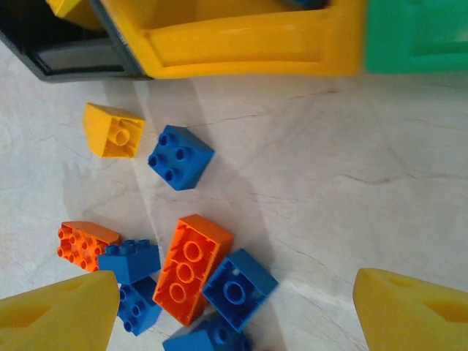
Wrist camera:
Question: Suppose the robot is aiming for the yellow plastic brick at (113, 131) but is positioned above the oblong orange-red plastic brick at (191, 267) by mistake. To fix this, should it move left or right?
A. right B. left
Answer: B

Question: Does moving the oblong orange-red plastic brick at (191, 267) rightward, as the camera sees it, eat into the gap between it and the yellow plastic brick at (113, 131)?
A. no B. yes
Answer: A

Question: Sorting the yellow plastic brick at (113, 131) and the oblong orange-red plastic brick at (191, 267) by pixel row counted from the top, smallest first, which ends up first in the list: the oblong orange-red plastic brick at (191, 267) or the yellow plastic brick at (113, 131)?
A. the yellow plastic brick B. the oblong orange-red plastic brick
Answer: A

